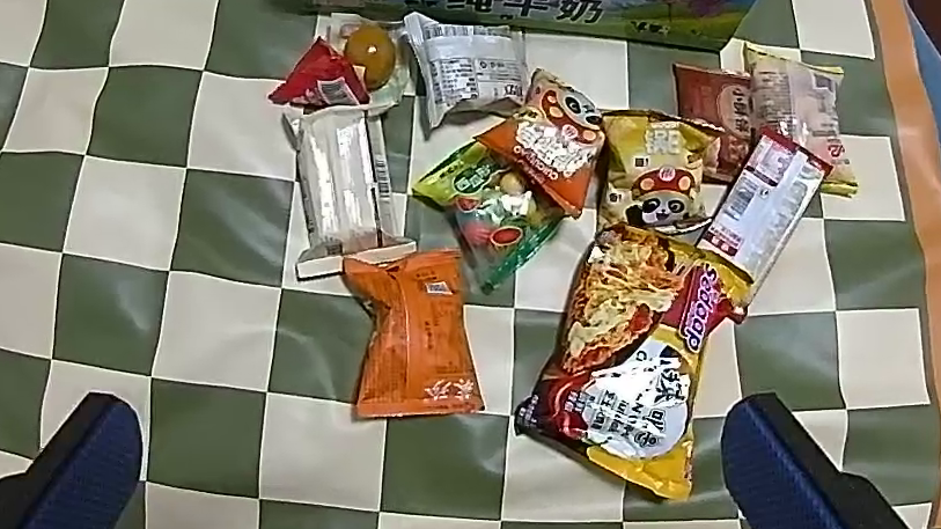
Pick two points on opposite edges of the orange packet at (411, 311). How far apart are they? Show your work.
Real size ≈ 10.9 cm
Opposite edges: (406, 246), (419, 416)
Size in pixels = √((419 − 406)² + (416 − 246)²) = 170 px
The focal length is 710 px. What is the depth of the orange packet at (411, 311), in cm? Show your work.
Distance = focal length × real size ÷ size in pixels = 710 × 10.9 ÷ 170 = 45.5 cm
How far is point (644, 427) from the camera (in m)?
0.395
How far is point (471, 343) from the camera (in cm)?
44.8
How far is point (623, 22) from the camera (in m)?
0.487
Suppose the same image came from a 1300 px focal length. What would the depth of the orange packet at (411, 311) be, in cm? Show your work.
Distance = focal length × real size ÷ size in pixels = 1300 × 10.9 ÷ 170 = 83.4 cm
